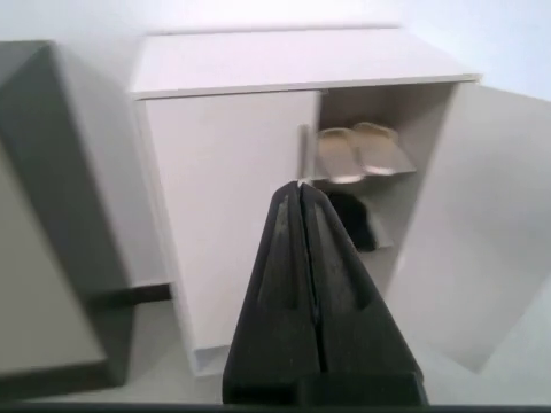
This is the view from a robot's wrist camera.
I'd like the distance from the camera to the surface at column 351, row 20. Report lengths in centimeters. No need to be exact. Close to 71 centimeters.
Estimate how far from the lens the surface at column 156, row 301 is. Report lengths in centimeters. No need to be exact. About 110 centimeters from the camera.
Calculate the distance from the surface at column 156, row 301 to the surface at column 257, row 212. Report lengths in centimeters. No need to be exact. roughly 64 centimeters
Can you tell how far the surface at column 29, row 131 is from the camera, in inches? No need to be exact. 22 inches, roughly.
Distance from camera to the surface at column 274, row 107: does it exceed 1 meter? no
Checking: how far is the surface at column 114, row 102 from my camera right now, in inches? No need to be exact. Maybe 29 inches.
